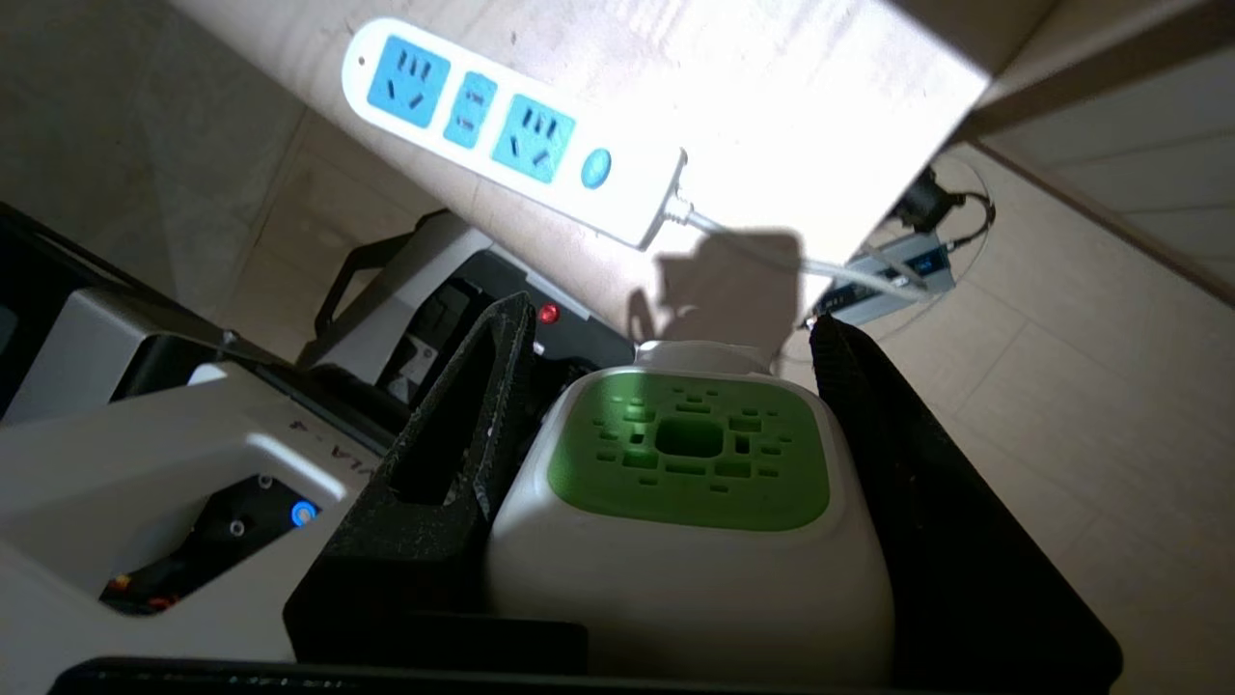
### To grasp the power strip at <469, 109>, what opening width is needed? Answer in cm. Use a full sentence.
A gripper closing on the power strip at <469, 109> needs an opening of about 5.2 cm.

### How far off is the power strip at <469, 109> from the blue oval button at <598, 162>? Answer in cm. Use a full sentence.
Measured in 3D, the distance from the blue oval button at <598, 162> to the power strip at <469, 109> is 6.8 cm.

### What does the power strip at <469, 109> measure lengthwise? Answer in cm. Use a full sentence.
From one end to the other, the power strip at <469, 109> is roughly 18.7 cm.

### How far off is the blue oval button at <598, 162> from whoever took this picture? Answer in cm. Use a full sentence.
The blue oval button at <598, 162> lies at roughly 30.8 cm from the camera.

